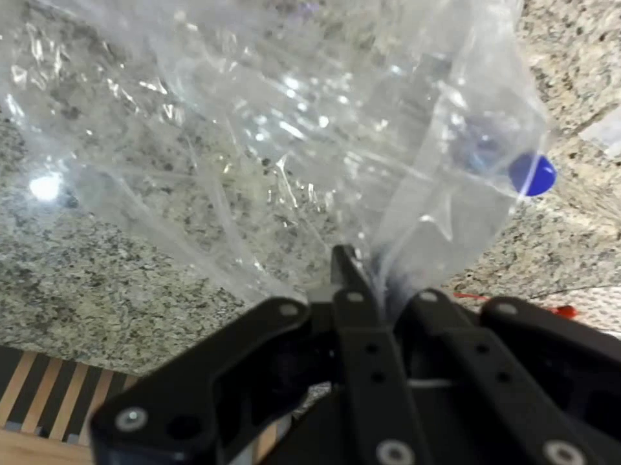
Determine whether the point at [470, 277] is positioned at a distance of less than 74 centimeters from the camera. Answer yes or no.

yes

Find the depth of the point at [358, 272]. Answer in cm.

15.0

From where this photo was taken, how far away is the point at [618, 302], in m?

0.599

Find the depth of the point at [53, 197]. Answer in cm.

44.4

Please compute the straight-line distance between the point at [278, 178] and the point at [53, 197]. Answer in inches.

8.6

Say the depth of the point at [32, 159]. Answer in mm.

414

